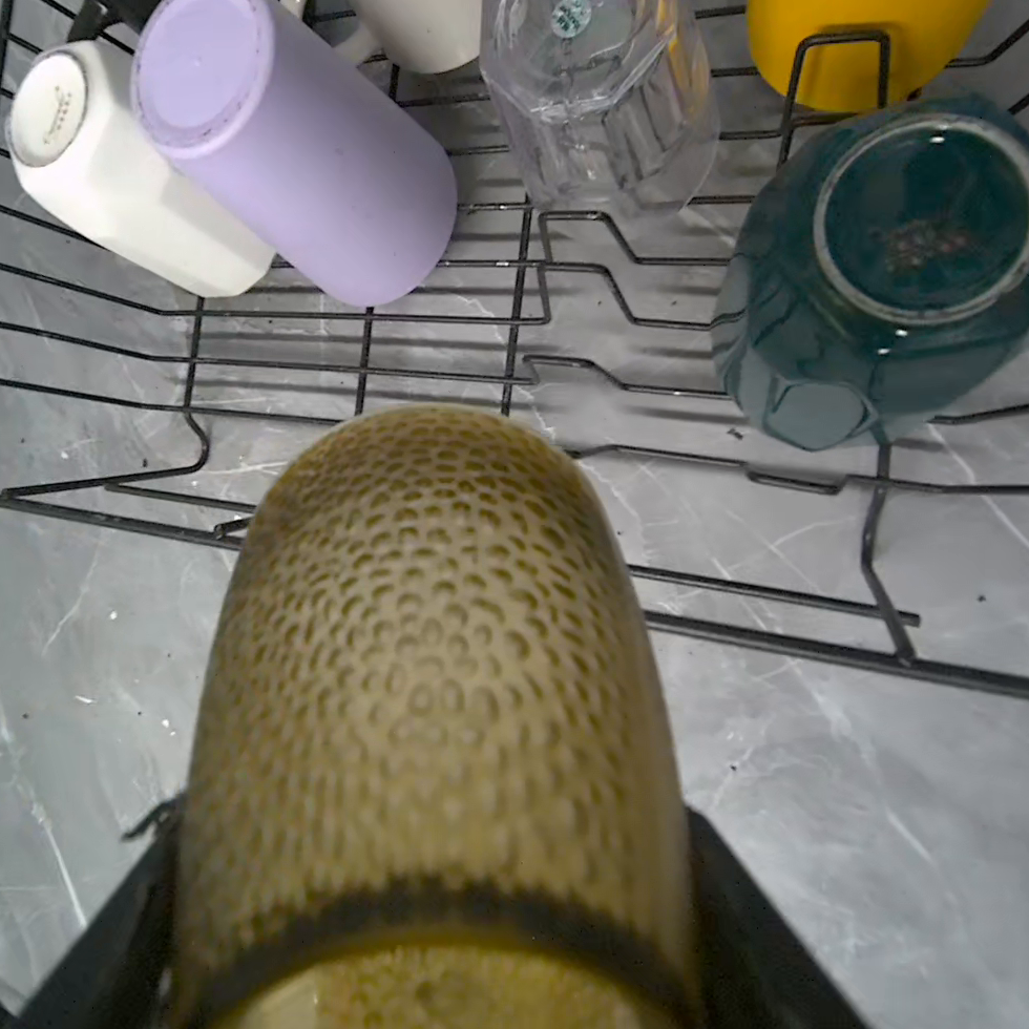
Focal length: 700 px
To crop this photo so the lilac tumbler stays in but the green mug is cut off, which side should I trim from, right or left?

Right.

If the lilac tumbler were pushed to the right in the image, would it end up nearer the photo's centre?

Yes.

Assuming x increases rightward, does the green mug have a smaller x-coordinate than the image's centre pixel?

No.

